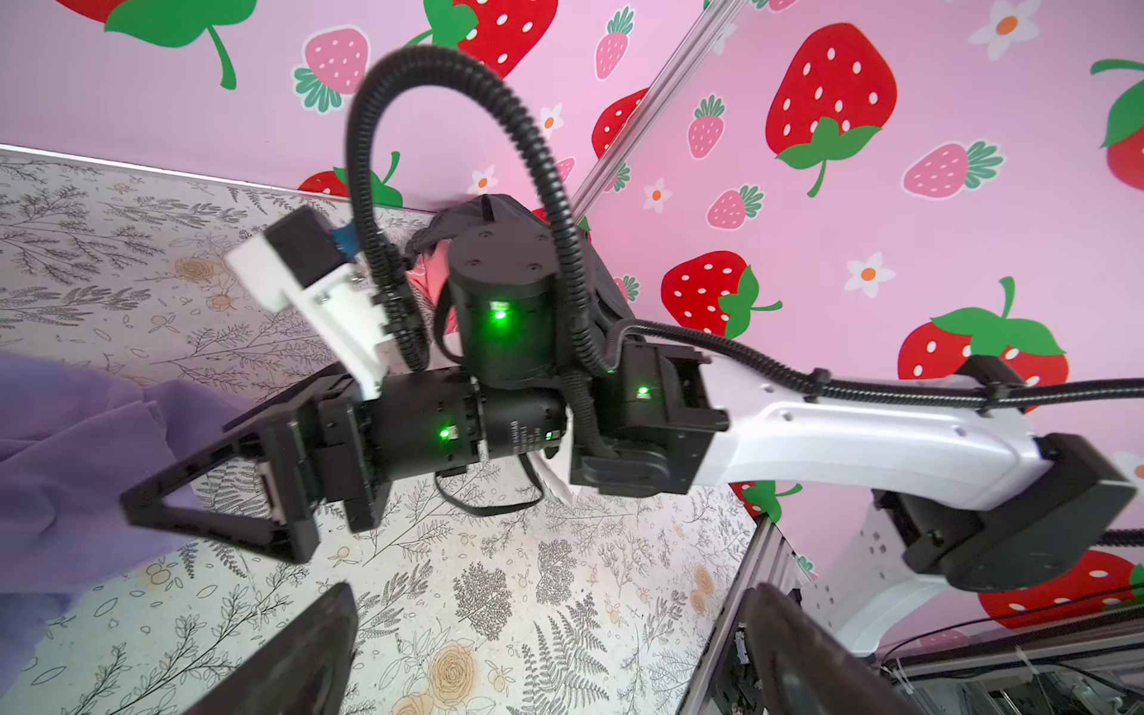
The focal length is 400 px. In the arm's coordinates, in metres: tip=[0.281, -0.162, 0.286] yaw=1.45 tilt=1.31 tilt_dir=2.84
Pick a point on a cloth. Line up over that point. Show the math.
Cloth: pixel (93, 430)
Spot straight below the gripper: below the picture
Gap right in the picture ~ -0.184 m
Gap up in the picture ~ 0.124 m
Picture right, in the arm's axes = (cos(yaw), sin(yaw)) = (cos(1.45), sin(1.45)) = (0.121, 0.993)
Picture up, in the arm's axes = (-sin(yaw), cos(yaw)) = (-0.993, 0.121)
Move = gap right * picture right + gap up * picture up = -0.184 * (0.121, 0.993) + 0.124 * (-0.993, 0.121) = (-0.145, -0.168) m
Goal = tip + move = (0.281, -0.162) + (-0.145, -0.168) = (0.136, -0.330) m
Distance to move = sqrt((-0.145)**2 + (-0.168)**2) = 0.222 m
Lined up already (within 0.02 m)? 0.222 >= 0.02, so no
